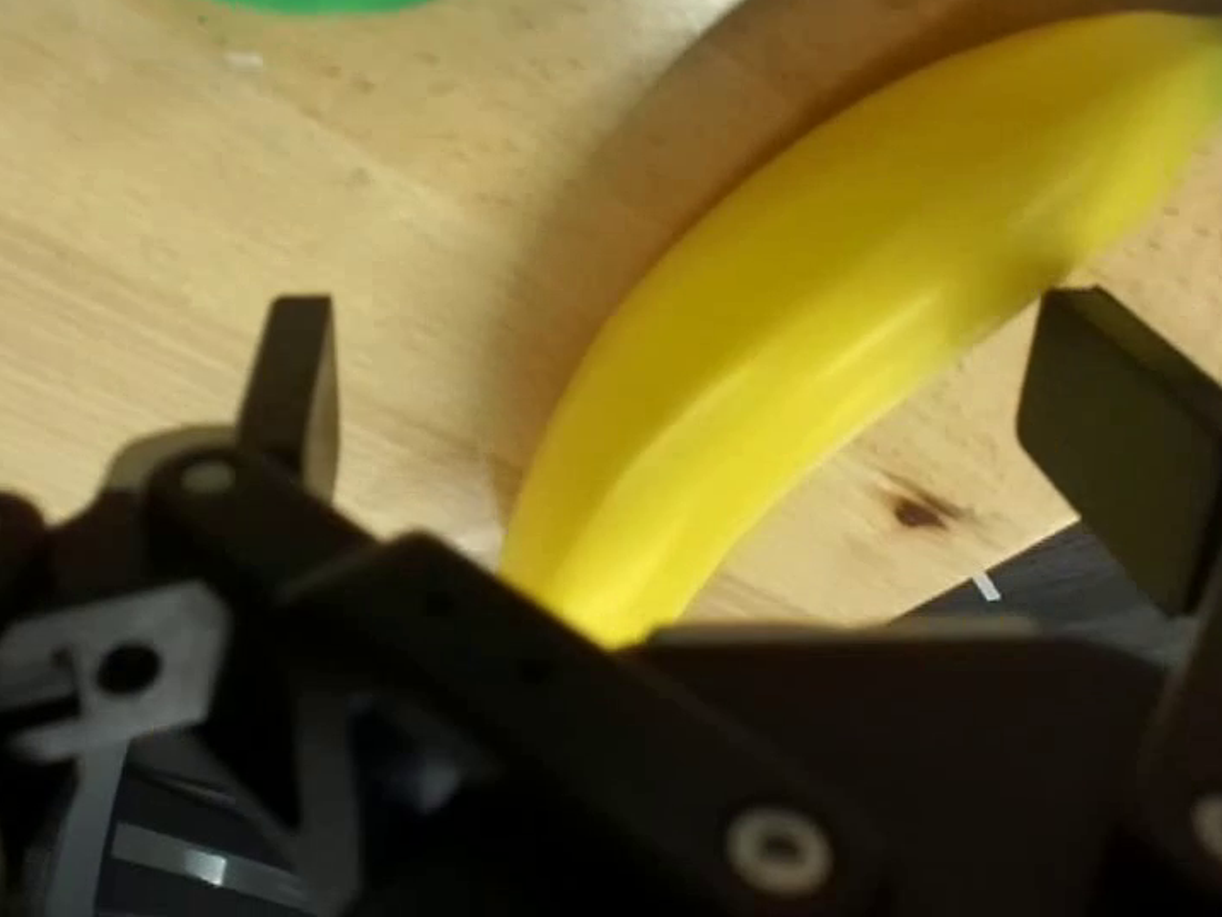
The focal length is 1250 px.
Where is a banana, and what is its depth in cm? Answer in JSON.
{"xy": [948, 197], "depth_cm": 14.6}
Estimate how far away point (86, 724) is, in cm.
10.4
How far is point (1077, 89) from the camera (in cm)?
14.4
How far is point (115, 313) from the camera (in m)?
0.20
